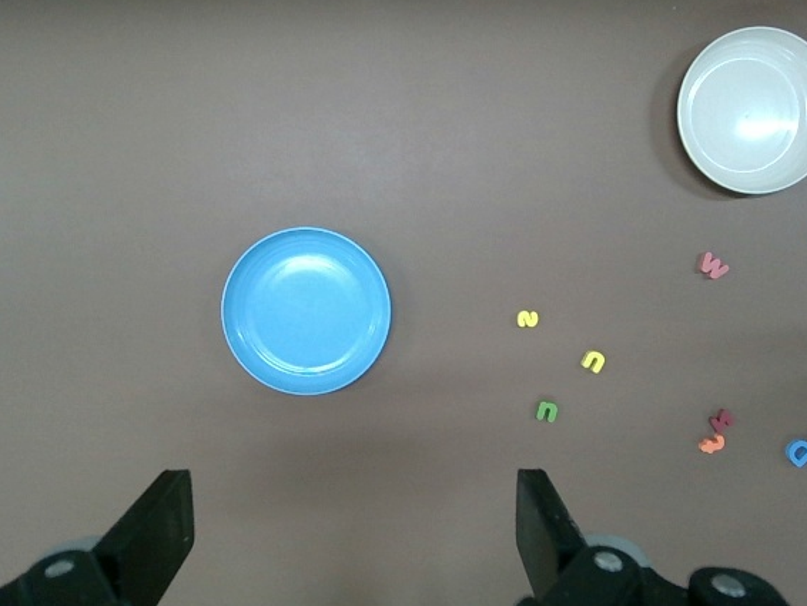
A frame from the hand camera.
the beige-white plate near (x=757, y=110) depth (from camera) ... 67.2 centimeters.
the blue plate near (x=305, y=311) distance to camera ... 66.6 centimeters.
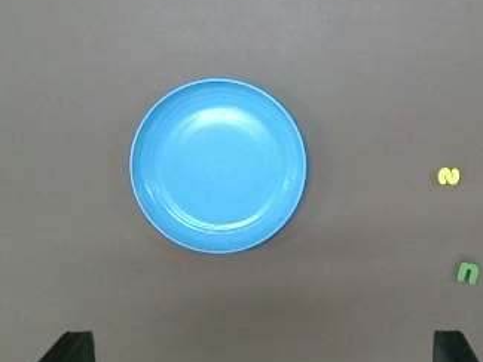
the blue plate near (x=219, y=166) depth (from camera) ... 66.6 centimeters.
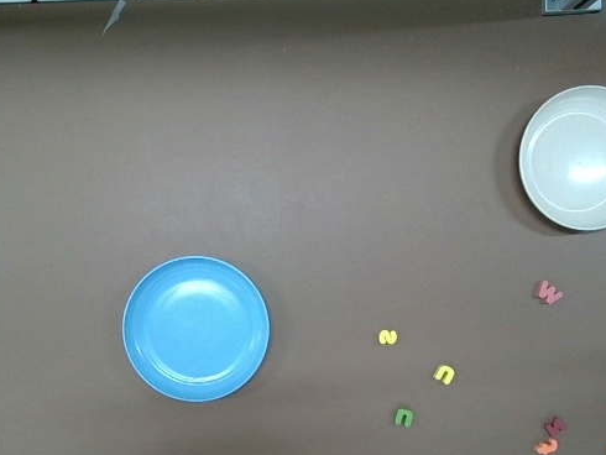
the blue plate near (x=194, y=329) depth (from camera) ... 66.6 centimeters.
